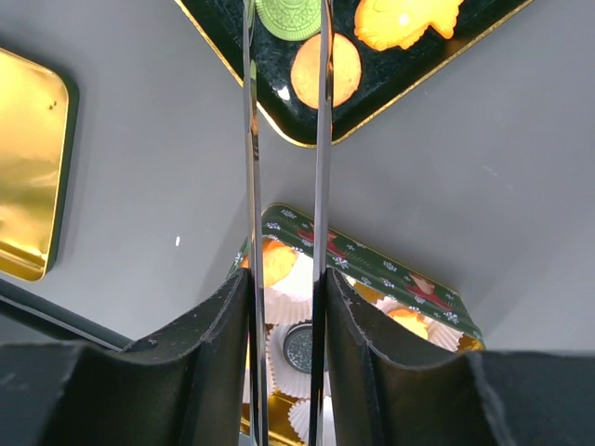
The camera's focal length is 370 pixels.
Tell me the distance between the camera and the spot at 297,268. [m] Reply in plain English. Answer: Measured from the camera, the spot at 297,268 is 0.259 m away.
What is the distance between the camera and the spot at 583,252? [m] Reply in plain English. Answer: Along the camera's viewing axis, the spot at 583,252 is 0.254 m out.
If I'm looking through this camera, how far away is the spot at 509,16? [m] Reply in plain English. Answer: The spot at 509,16 lies at roughly 0.187 m from the camera.
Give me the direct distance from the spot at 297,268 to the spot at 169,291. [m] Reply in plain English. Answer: The spot at 297,268 and the spot at 169,291 sit about 0.121 m from each other.
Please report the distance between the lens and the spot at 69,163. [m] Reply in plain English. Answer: The spot at 69,163 lies at roughly 0.270 m from the camera.
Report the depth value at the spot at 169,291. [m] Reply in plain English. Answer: The camera sees the spot at 169,291 at a depth of 0.307 m.
